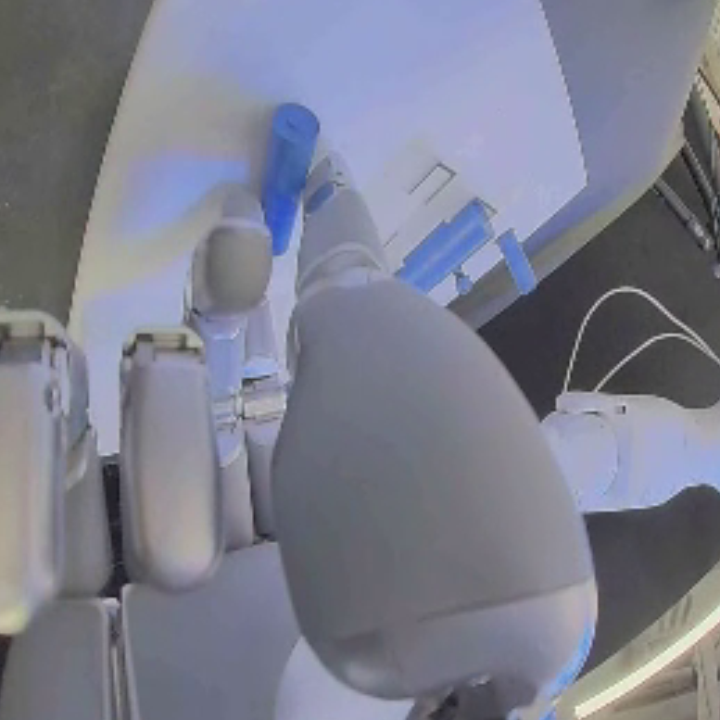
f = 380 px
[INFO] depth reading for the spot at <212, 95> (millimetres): 86
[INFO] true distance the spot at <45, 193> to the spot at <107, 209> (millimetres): 20
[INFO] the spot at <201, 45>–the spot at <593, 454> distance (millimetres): 446
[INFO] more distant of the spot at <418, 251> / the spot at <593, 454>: spot at <593, 454>
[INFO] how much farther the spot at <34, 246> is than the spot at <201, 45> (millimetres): 20
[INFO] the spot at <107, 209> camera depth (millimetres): 96
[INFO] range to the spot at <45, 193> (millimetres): 81
